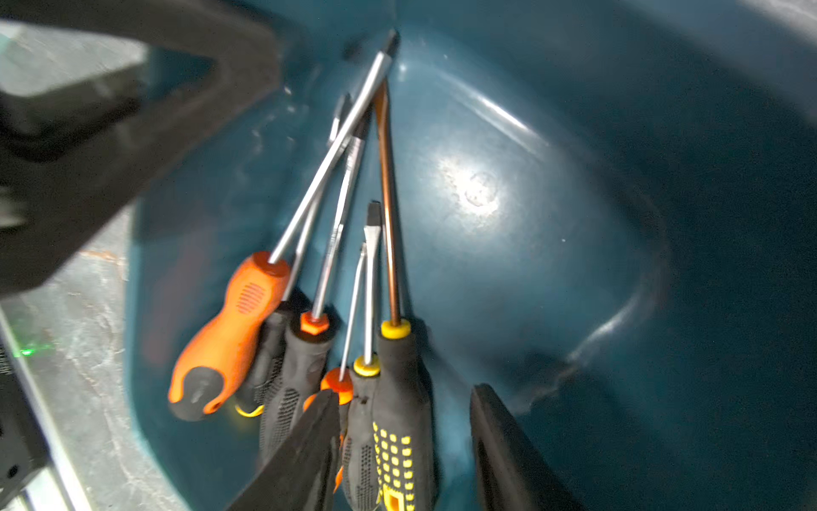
Actual length of the orange-handled screwdriver at <214, 360>, please. 9.5 centimeters
Could a parallel gripper set to 1 centimeter close around the orange-handled screwdriver at <214, 360>? no
